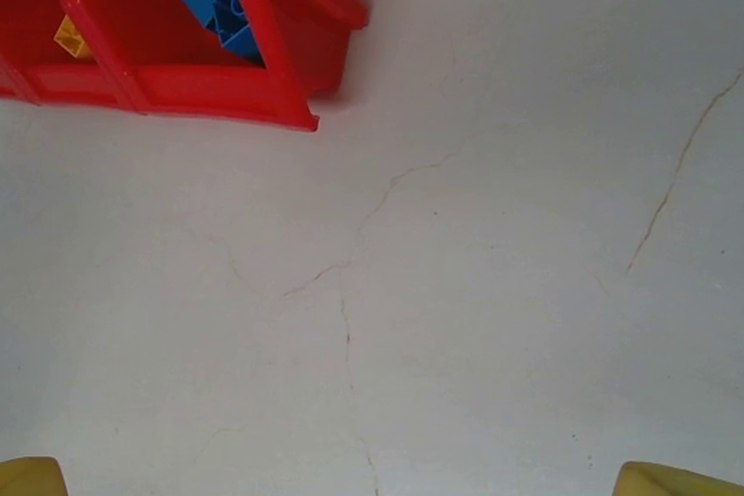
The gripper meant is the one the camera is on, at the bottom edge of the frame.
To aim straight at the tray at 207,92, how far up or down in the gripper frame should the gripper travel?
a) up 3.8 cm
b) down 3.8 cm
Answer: a
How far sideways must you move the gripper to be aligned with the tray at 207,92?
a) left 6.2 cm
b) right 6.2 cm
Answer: a
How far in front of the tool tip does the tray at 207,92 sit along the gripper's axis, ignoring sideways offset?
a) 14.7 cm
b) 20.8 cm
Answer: b
